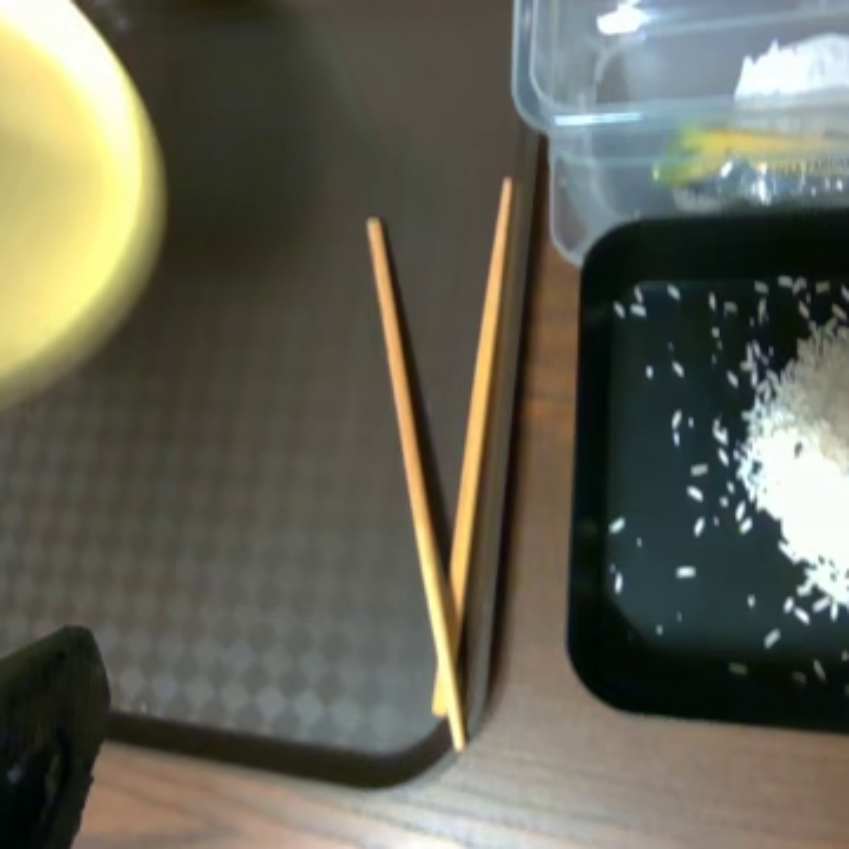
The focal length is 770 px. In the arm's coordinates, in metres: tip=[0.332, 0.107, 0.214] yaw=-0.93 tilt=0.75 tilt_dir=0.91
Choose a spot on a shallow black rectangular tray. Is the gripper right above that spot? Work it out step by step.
Shallow black rectangular tray: pixel (663, 628)
Going straight down, the gripper lands at: (612, 668)
Gap right in the image ≈ 0.021 m
Gap up in the image ≈ 0.014 m
Image right, in the arm's axes = (cos(yaw), sin(yaw)) = (cos(-0.93), sin(-0.93)) = (0.598, -0.802)
Image up, in the arm's axes = (-sin(yaw), cos(yaw)) = (0.802, 0.598)
Move = gap right * image right + gap up * image up = 0.021 * (0.598, -0.802) + 0.014 * (0.802, 0.598) = (0.024, -0.008) m
Target = tip + move = (0.332, 0.107) + (0.024, -0.008) = (0.356, 0.099) m
Length of the move = sqrt(0.024^2 + (-0.008)^2) = 0.025 m
Lined up (within 0.02 m)? 0.025 >= 0.02, so no
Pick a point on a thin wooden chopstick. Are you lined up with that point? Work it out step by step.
Thin wooden chopstick: pixel (435, 581)
Going straight down, the gripper lands at: (612, 668)
Gap right in the image ≈ -0.070 m
Gap up in the image ≈ 0.033 m
Image right, in the arm's axes = (cos(yaw), sin(yaw)) = (cos(-0.93), sin(-0.93)) = (0.598, -0.802)
Image up, in the arm's axes = (-sin(yaw), cos(yaw)) = (0.802, 0.598)
Move = gap right * image right + gap up * image up = -0.070 * (0.598, -0.802) + 0.033 * (0.802, 0.598) = (-0.015, 0.076) m
Target = tip + move = (0.332, 0.107) + (-0.015, 0.076) = (0.317, 0.183) m
Length of the move = sqrt((-0.015)^2 + 0.076^2) = 0.077 m
Lined up (within 0.02 m)? 0.077 >= 0.02, so no
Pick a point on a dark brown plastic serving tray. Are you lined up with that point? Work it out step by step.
Dark brown plastic serving tray: pixel (173, 510)
Going straight down, the gripper lands at: (612, 668)
Gap right in the image ≈ -0.203 m
Gap up in the image ≈ 0.069 m
Image right, in the arm's axes = (cos(yaw), sin(yaw)) = (cos(-0.93), sin(-0.93)) = (0.598, -0.802)
Image up, in the arm's axes = (-sin(yaw), cos(yaw)) = (0.802, 0.598)
Move = gap right * image right + gap up * image up = -0.203 * (0.598, -0.802) + 0.069 * (0.802, 0.598) = (-0.066, 0.204) m
Target = tip + move = (0.332, 0.107) + (-0.066, 0.204) = (0.266, 0.311) m
Length of the move = sqrt((-0.066)^2 + 0.204^2) = 0.214 m
Lined up (within 0.02 m)? 0.214 >= 0.02, so no
